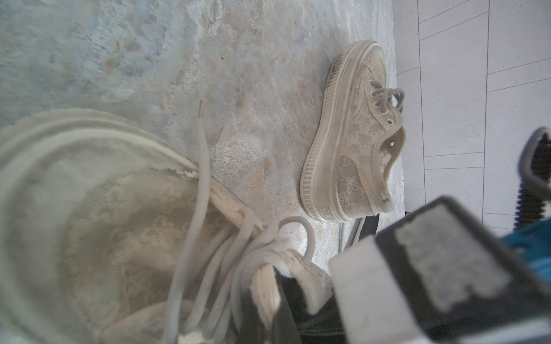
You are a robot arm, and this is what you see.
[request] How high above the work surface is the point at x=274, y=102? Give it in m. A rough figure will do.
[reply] approx. 0.00m
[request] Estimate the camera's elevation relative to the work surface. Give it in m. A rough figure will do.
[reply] approx. 0.14m
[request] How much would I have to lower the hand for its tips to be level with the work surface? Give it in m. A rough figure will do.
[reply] approx. 0.07m
